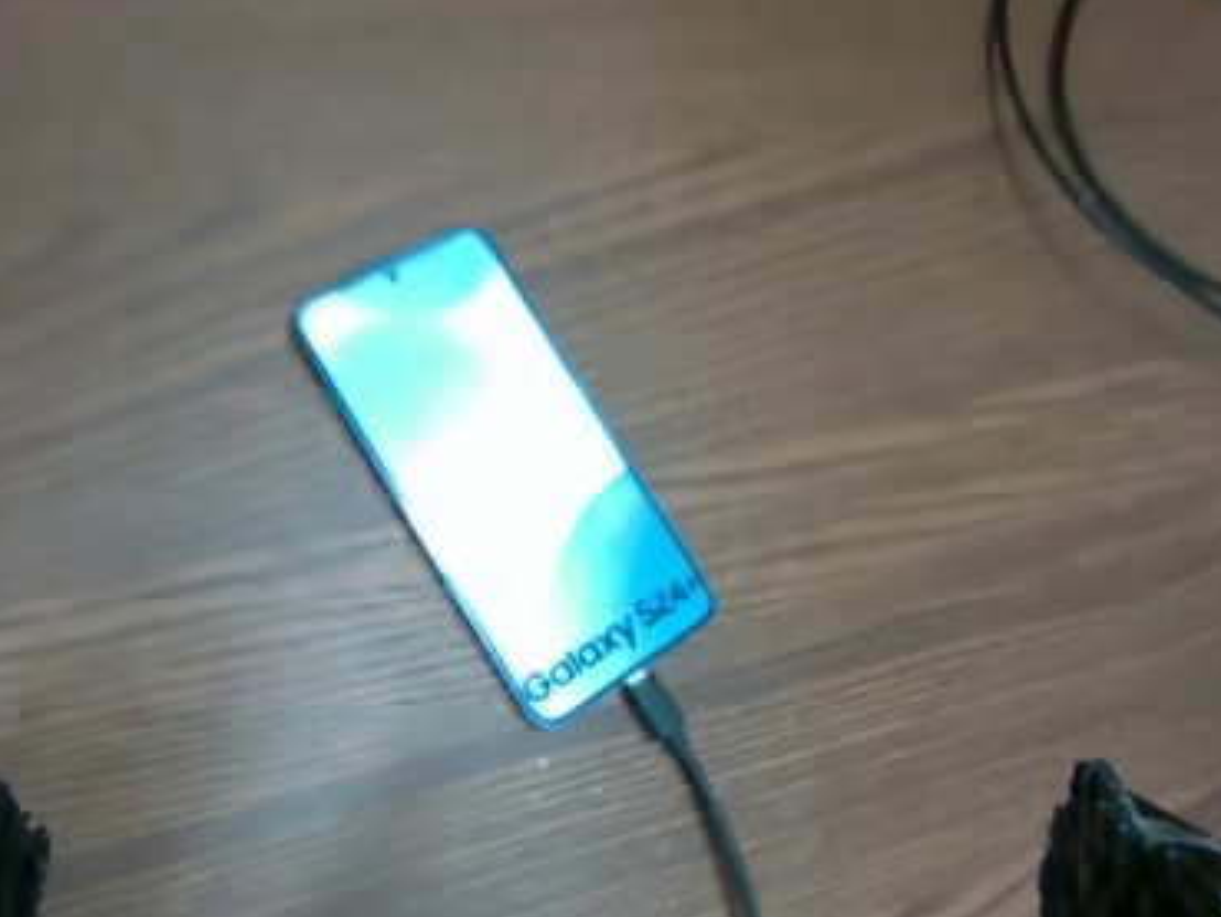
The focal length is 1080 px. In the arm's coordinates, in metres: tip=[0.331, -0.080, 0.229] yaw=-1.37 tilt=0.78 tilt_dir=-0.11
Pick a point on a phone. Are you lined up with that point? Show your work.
Phone: pixel (517, 488)
Going straight down, the gripper lands at: (305, 778)
Gap right in the image ~ 0.061 m
Gap up in the image ~ 0.093 m
Image right, in the arm's axes = (cos(yaw), sin(yaw)) = (cos(-1.37), sin(-1.37)) = (0.199, -0.980)
Image up, in the arm's axes = (-sin(yaw), cos(yaw)) = (0.980, 0.199)
Move = gap right * image right + gap up * image up = 0.061 * (0.199, -0.980) + 0.093 * (0.980, 0.199) = (0.103, -0.041) m
Goal = tip + move = (0.331, -0.080) + (0.103, -0.041) = (0.434, -0.121) m
Distance to move = sqrt(0.103**2 + (-0.041)**2) = 0.111 m
Lined up (within 0.02 m)? 0.111 >= 0.02, so no
